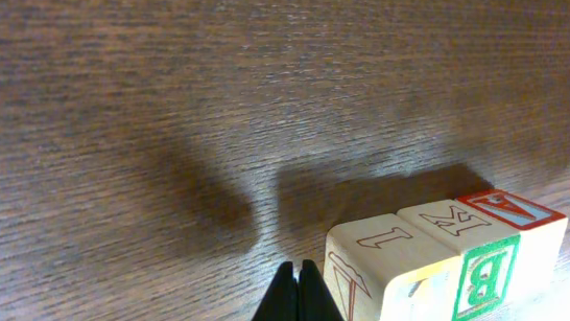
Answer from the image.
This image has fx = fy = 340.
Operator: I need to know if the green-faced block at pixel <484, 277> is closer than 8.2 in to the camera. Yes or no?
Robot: Yes
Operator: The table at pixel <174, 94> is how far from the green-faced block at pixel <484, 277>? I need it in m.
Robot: 0.111 m
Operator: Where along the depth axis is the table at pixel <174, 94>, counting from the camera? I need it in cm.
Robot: 8.3 cm
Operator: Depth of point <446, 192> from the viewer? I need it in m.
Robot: 0.136 m
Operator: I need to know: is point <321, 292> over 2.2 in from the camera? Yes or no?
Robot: Yes
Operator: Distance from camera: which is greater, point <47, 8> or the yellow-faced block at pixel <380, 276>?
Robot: The yellow-faced block at pixel <380, 276>
